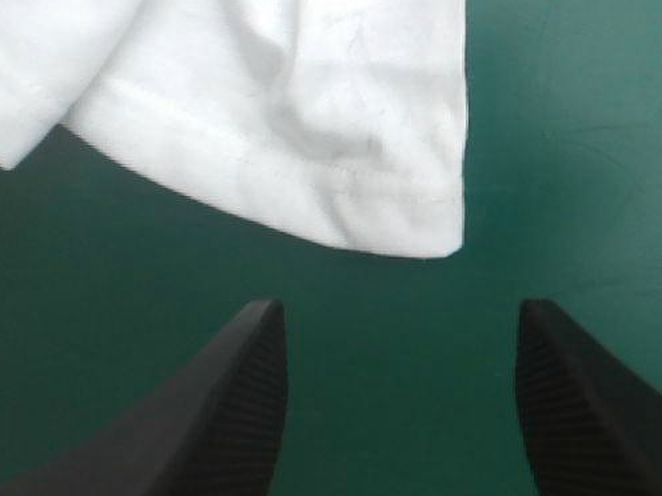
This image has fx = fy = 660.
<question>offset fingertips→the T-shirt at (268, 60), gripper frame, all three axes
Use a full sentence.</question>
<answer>In the tool frame, the T-shirt at (268, 60) is offset from the fingertips by 3.3cm left, 4.0cm up and 7.0cm forward.</answer>
